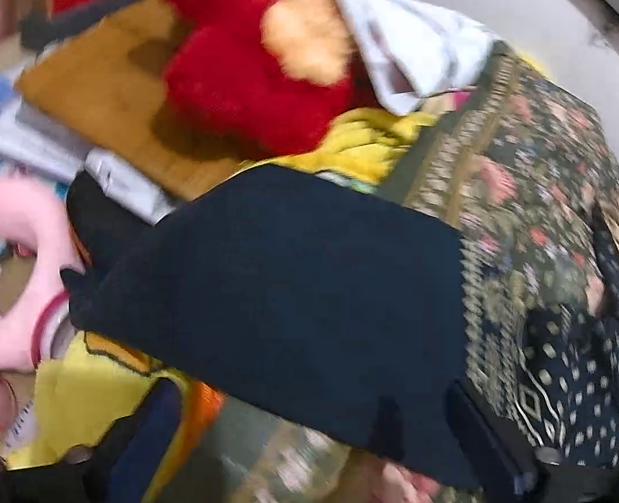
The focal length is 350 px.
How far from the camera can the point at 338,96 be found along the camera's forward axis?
311 mm

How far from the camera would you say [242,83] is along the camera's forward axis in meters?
0.25

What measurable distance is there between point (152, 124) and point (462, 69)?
0.43 metres

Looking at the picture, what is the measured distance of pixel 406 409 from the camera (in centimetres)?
13.3

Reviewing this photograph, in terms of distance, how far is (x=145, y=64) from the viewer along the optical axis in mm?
317

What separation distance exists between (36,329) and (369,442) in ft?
0.82

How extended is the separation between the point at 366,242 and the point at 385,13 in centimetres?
36.2

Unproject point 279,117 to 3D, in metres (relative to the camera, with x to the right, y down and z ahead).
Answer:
(-0.024, -0.111, 0.273)

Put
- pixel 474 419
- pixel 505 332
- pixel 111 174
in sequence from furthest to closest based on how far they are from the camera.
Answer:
pixel 111 174
pixel 505 332
pixel 474 419

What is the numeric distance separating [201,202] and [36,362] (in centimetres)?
19.1

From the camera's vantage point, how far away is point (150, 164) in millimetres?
281

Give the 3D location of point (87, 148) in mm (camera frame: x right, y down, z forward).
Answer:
(-212, -104, 279)

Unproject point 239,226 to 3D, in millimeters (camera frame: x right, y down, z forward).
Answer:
(-33, -12, 161)

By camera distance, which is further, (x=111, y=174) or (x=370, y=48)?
(x=370, y=48)

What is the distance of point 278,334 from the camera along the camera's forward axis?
13.4 centimetres

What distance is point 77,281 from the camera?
0.22 m

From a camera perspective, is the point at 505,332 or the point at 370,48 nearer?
the point at 505,332

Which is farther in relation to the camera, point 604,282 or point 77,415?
point 604,282

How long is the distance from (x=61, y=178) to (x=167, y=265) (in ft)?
0.83

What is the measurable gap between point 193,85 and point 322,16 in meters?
0.15

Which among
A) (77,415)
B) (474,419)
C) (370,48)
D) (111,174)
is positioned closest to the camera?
(474,419)

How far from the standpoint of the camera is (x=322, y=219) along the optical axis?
175 millimetres

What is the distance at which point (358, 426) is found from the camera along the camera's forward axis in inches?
4.79
